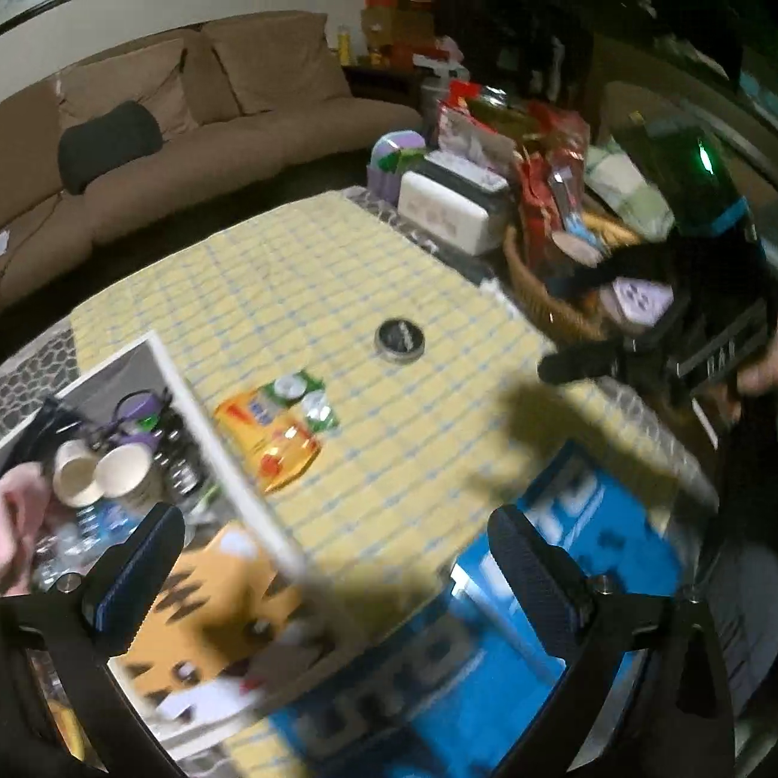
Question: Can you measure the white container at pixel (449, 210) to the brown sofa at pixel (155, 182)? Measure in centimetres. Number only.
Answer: 83

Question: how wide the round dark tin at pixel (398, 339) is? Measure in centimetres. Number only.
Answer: 6

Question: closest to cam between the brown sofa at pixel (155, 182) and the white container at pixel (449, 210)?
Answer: white container

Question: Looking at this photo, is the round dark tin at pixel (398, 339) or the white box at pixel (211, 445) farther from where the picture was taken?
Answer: round dark tin

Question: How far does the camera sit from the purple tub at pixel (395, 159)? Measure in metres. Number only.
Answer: 0.55

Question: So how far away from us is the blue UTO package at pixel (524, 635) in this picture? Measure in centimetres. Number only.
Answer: 20

